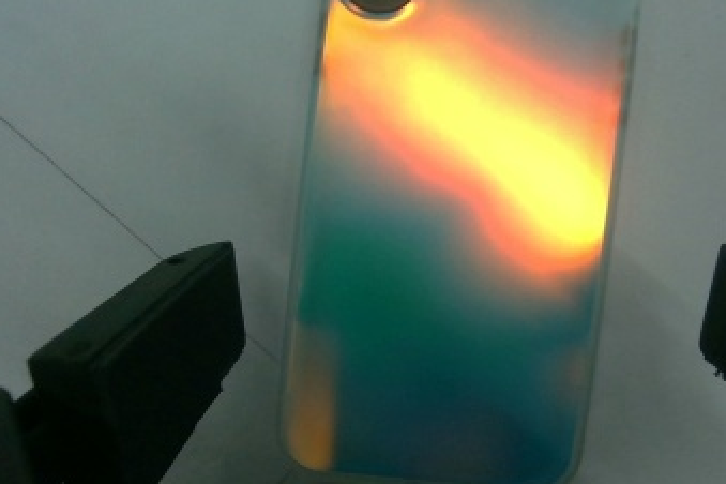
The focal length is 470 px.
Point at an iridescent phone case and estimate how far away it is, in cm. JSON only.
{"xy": [470, 78], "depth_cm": 11.5}
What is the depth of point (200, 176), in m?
0.12
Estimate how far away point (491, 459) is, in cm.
11.9
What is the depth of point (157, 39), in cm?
11.8
